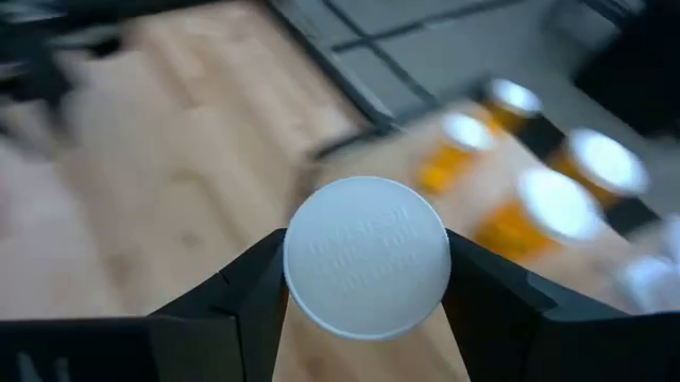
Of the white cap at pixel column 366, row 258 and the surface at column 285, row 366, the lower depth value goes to the white cap at pixel column 366, row 258.
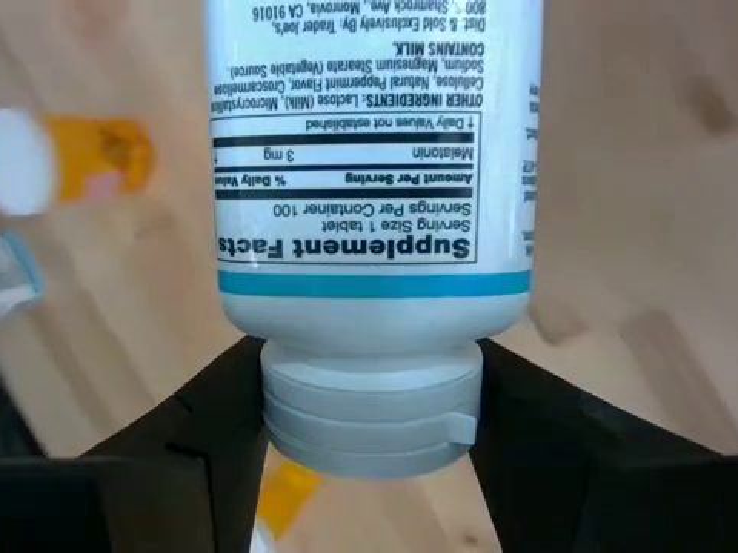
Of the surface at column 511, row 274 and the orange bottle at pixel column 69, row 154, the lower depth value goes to the surface at column 511, row 274.
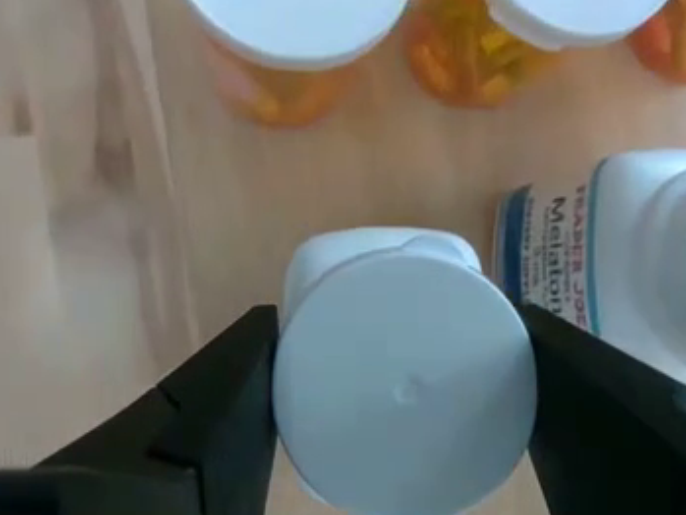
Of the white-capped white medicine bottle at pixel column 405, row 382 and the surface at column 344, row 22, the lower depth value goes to the white-capped white medicine bottle at pixel column 405, row 382.
